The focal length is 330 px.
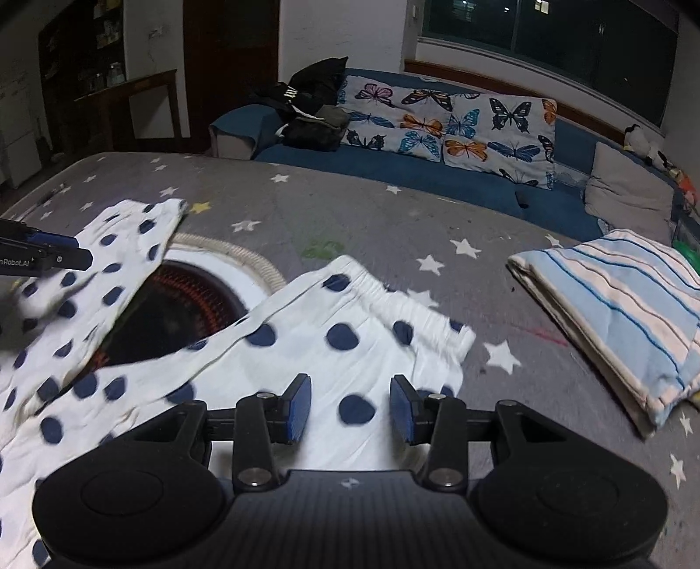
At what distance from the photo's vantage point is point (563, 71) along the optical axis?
1.510 metres

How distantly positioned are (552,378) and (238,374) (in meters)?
0.203

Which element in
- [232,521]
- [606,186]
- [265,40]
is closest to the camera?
[232,521]

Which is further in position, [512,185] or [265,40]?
[265,40]

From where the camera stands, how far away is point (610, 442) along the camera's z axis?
150mm

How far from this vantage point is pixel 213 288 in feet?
0.748

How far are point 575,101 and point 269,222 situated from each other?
2408 mm

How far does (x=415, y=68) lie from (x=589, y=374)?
2102mm

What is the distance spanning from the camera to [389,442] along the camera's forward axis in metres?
0.155

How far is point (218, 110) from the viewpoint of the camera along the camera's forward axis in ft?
6.702

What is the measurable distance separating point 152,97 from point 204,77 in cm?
63.8

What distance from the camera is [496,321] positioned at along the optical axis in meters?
0.223

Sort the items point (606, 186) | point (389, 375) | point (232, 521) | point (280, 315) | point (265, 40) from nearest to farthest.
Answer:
point (232, 521) → point (389, 375) → point (280, 315) → point (606, 186) → point (265, 40)

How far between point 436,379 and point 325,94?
1.674 m

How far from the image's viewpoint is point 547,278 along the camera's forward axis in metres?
0.230

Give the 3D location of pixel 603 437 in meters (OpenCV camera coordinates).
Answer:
(0.168, 0.087, 0.153)

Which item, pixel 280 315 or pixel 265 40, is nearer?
pixel 280 315

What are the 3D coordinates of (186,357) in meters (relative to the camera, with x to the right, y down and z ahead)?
(-0.101, 0.032, 0.181)

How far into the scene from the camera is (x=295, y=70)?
1.653m

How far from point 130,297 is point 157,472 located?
20.8 centimetres

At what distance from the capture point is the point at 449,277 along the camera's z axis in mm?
252

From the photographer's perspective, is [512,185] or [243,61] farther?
[243,61]

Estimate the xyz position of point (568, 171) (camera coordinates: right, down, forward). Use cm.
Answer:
(115.7, -70.7, 133.1)
